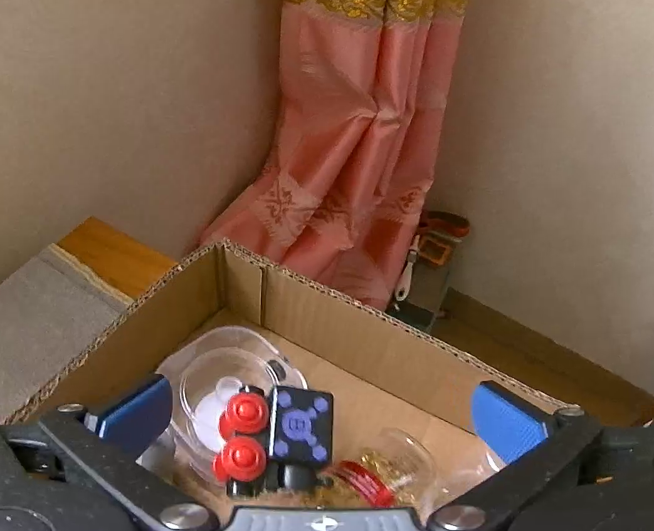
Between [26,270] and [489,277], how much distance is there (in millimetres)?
901

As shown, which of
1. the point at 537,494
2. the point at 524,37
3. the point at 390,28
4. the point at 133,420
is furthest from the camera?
the point at 524,37

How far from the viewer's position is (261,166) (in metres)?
0.75

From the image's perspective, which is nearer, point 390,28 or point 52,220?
point 52,220

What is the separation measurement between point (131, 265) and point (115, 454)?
0.31 metres

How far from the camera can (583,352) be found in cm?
96.7

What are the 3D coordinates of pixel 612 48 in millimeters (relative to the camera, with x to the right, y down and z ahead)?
(471, -360, 605)

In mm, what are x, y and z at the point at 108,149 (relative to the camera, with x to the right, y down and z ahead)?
(-234, -125, 454)

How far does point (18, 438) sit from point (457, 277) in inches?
40.48

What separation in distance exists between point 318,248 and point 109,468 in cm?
59.5

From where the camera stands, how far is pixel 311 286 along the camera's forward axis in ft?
0.89

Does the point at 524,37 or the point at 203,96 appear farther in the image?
the point at 524,37

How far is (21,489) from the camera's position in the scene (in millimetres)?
54

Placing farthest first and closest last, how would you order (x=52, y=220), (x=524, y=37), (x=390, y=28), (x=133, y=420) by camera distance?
(x=524, y=37)
(x=390, y=28)
(x=52, y=220)
(x=133, y=420)

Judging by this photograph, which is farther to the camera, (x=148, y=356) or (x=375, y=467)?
(x=148, y=356)

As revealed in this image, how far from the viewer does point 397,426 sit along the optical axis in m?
0.28

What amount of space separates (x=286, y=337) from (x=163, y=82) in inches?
13.68

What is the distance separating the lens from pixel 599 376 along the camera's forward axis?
96.0 cm

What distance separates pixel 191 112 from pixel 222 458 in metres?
0.47

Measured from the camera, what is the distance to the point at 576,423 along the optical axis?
0.273ft

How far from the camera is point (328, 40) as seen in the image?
52.3cm

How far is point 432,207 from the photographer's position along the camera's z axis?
96.2 centimetres

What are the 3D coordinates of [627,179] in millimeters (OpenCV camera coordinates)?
(545, -158, 712)
